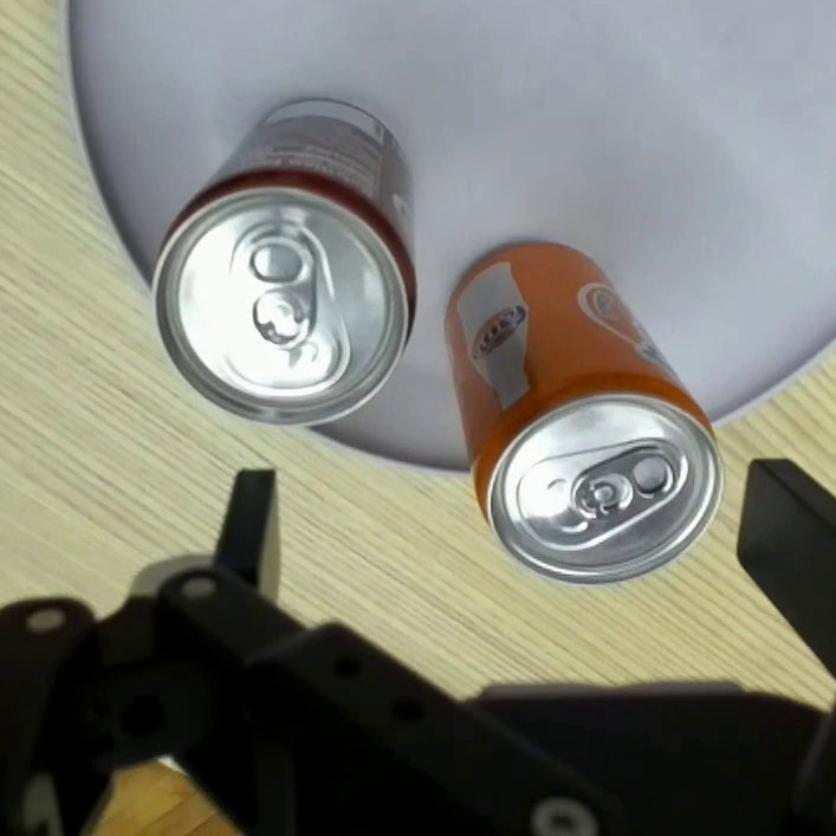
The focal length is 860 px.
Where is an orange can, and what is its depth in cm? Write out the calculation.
Pixel: (558, 326)
Edges: (473, 483), (657, 350)
Span in pixels = √((657 - 473)² + (483 - 350)²) = 227 px
Real span ≈ 5.5 cm
Distance = focal length × real span / span in pixels = 860 × 5.5 / 227 = 20.8 cm
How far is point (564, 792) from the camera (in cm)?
7.1
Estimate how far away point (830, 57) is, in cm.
25.1
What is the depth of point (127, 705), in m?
0.105
